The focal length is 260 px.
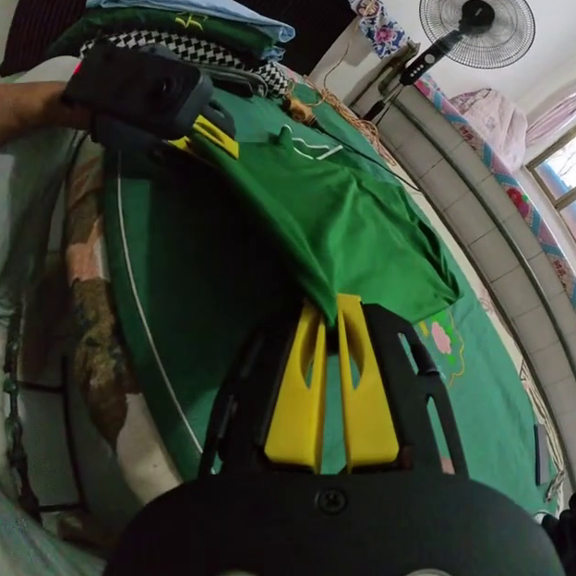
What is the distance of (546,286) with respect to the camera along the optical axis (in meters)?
0.989

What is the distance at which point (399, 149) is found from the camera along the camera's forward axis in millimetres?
1486

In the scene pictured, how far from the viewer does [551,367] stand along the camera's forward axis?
3.317ft

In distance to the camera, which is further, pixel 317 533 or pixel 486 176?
pixel 486 176

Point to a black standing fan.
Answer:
(476,20)

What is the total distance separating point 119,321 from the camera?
0.234 meters

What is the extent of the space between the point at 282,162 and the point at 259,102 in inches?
13.81

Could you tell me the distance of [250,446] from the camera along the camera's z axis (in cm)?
6.1

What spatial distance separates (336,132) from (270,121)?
31.4 centimetres

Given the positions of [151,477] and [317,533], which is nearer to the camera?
[317,533]

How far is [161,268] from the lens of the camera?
261mm

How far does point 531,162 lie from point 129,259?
4.069 meters

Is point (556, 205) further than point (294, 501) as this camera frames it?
Yes

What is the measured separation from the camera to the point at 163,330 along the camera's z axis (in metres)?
0.234

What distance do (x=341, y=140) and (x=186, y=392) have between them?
862mm

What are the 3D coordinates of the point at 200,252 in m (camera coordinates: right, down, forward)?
(-0.102, -0.041, 0.296)

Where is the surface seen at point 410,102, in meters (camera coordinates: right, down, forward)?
(0.732, -1.224, 1.314)

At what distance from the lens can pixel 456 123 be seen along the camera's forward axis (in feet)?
3.769
